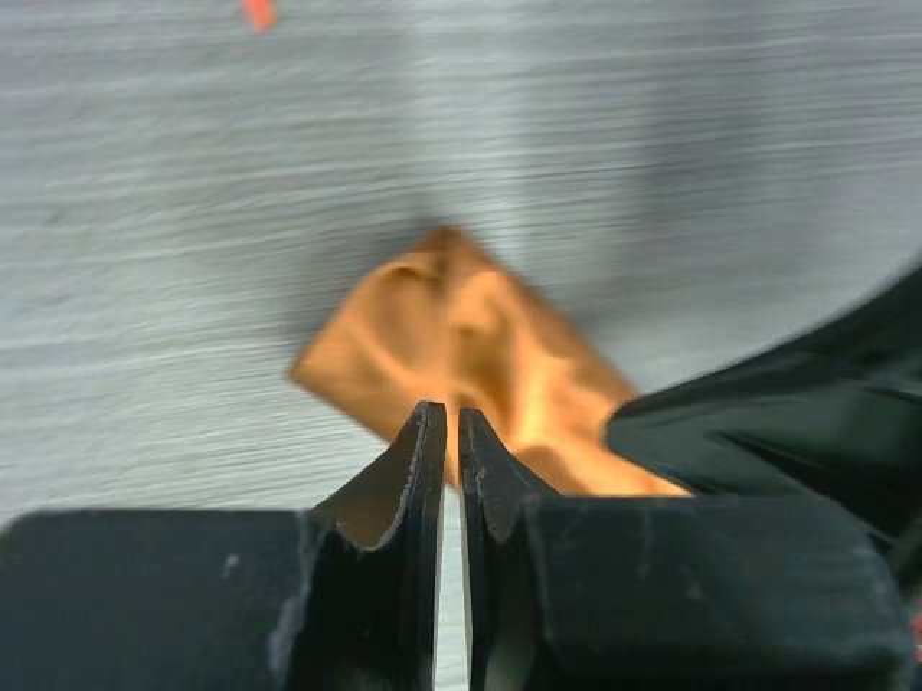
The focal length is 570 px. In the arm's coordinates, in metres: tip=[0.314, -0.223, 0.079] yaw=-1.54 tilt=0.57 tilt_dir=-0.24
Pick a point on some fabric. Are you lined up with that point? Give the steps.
Fabric: at (440, 324)
Going straight down, the gripper lands at: (423, 347)
Offset right in the picture ≈ 0.006 m
Offset up in the picture ≈ 0.009 m
Picture right, in the arm's axes = (cos(yaw), sin(yaw)) = (cos(-1.54), sin(-1.54)) = (0.031, -1.000)
Picture up, in the arm's axes = (-sin(yaw), cos(yaw)) = (1.000, 0.031)
Move = offset right · picture right + offset up · picture up = 0.006 · (0.031, -1.000) + 0.009 · (1.000, 0.031) = (0.009, -0.006) m
Target = tip + move = (0.314, -0.223) + (0.009, -0.006) = (0.323, -0.229) m
Length of the move = √(0.009² + (-0.006)²) = 0.011 m
Lined up (within 0.02 m)? 0.011 < 0.02, so yes
